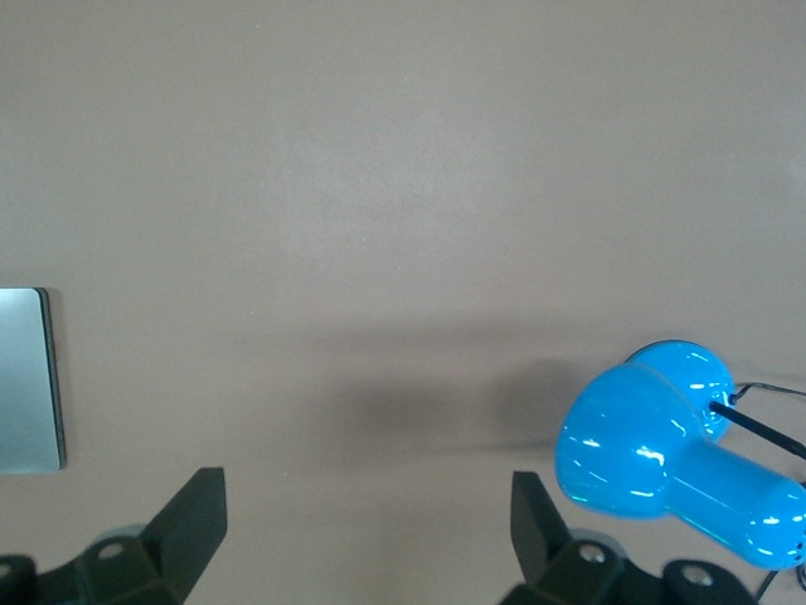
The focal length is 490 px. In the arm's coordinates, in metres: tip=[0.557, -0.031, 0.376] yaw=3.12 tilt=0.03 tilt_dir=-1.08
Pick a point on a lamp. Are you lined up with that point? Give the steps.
Lamp: pixel (639, 454)
Going straight down, the gripper lands at: (397, 326)
Error right in the picture ≈ 0.158 m
Error up in the picture ≈ -0.051 m
Picture right, in the arm's axes = (cos(yaw), sin(yaw)) = (cos(3.12), sin(3.12)) = (-1.000, 0.022)
Picture up, in the arm's axes = (-sin(yaw), cos(yaw)) = (-0.022, -1.000)
Move = error right * picture right + error up * picture up = 0.158 * (-1.000, 0.022) + (-0.051) * (-0.022, -1.000) = (-0.157, 0.054) m
Goal = tip + move = (0.557, -0.031) + (-0.157, 0.054) = (0.400, 0.023) m
Length of the move = sqrt((-0.157)^2 + 0.054^2) = 0.166 m
Lined up (within 0.02 m)? 0.166 >= 0.02, so no
